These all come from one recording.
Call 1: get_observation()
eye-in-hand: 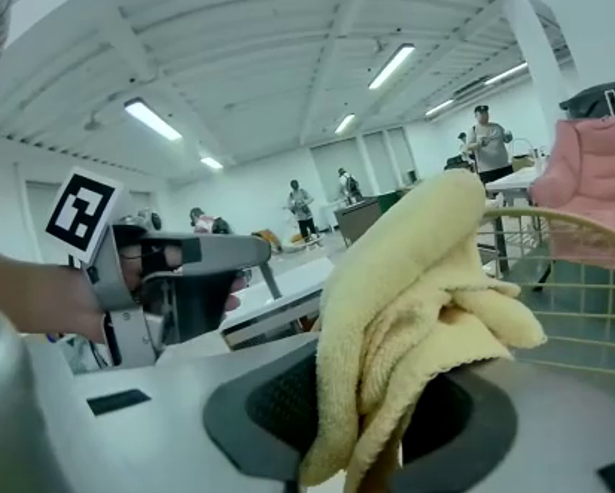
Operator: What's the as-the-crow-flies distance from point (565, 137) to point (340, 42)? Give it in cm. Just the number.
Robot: 233
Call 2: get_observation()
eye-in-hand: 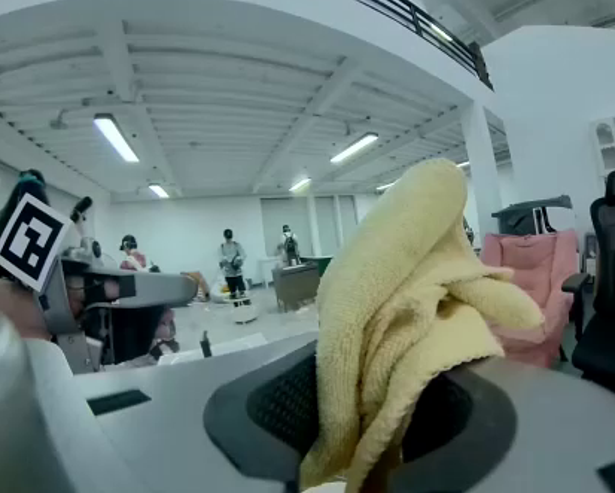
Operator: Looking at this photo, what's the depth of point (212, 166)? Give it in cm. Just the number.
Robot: 416
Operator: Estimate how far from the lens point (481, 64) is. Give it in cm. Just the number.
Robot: 229
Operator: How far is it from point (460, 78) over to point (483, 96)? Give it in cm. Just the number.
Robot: 61
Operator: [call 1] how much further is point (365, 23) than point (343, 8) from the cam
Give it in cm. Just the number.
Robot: 34
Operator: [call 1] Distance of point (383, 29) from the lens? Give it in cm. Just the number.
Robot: 188
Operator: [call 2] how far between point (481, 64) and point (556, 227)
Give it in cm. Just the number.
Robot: 336
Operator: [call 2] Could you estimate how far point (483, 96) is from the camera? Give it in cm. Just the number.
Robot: 191
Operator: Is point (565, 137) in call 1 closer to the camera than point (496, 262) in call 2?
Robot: yes
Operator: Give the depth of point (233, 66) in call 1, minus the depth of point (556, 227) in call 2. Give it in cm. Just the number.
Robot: 103
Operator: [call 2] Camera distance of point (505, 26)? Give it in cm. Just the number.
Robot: 246
